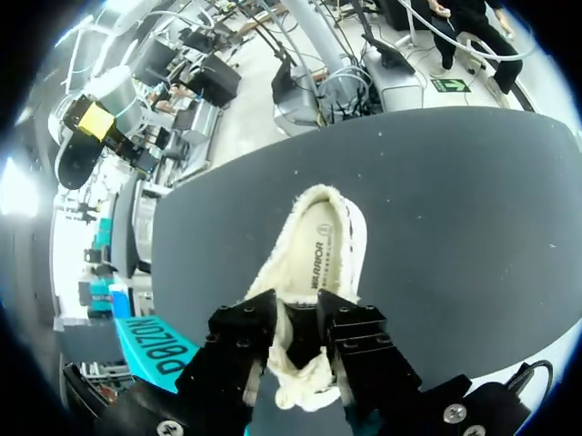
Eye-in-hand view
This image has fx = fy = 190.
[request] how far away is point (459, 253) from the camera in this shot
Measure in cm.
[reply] It's 14.9 centimetres away.
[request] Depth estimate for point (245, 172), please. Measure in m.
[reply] Estimated at 0.315 metres.
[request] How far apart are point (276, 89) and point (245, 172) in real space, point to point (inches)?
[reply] Around 29.3 inches.
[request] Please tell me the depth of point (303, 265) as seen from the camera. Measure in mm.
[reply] Maybe 205 millimetres.
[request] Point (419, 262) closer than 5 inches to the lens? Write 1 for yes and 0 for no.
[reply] 0
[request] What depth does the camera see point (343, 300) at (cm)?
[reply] I'd estimate 9.8 centimetres.
